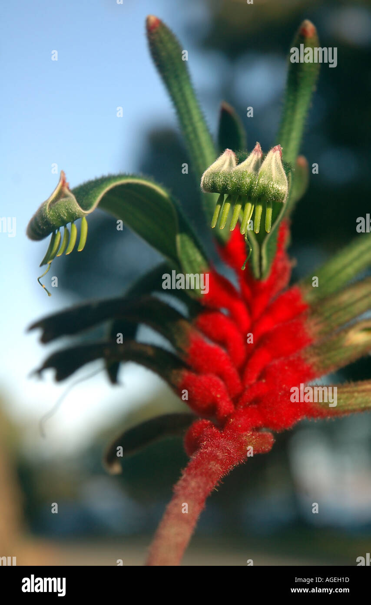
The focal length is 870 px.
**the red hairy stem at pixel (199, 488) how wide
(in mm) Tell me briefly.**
The red hairy stem at pixel (199, 488): about 8 millimeters.

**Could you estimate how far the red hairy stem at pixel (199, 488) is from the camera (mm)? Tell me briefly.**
I'd estimate 210 millimeters.

